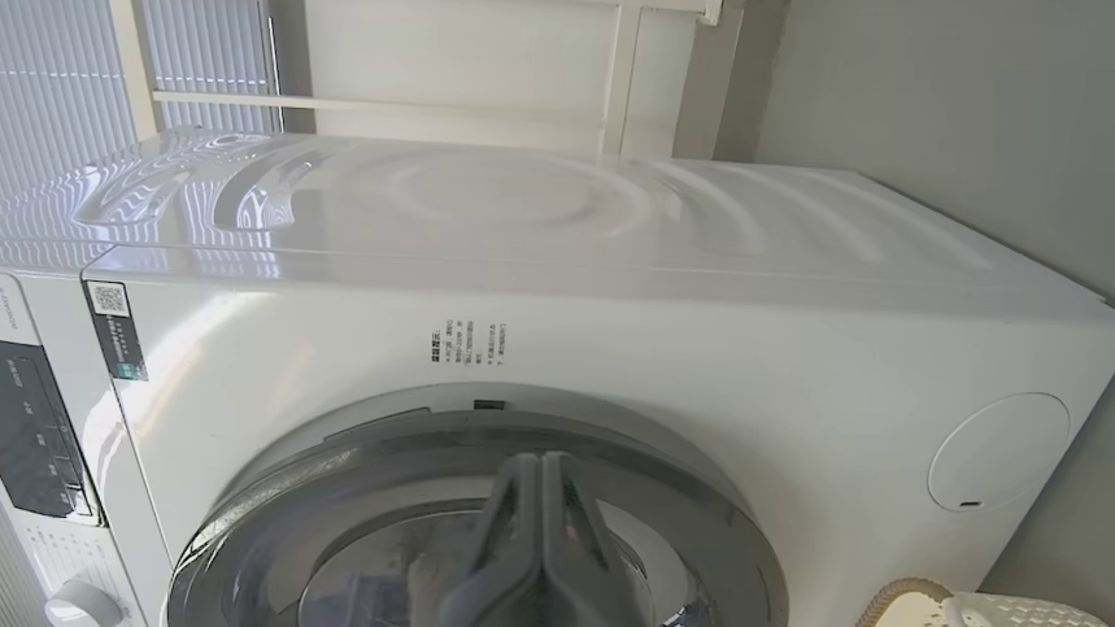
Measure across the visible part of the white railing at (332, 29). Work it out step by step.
Actual size: about 75.6 cm
Endpoints: (114, 29), (637, 29)
Size in pixels = 637 - 114 = 523 px
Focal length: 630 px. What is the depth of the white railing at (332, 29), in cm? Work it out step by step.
Distance = focal length * actual size / size in pixels = 630 * 75.6 / 523 = 91.1 cm
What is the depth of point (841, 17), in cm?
77.7
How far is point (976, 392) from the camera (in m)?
0.410
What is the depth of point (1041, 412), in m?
0.420
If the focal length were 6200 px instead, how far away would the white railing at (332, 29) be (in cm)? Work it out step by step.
Distance = focal length * actual size / size in pixels = 6200 * 75.6 / 523 = 896.2 cm
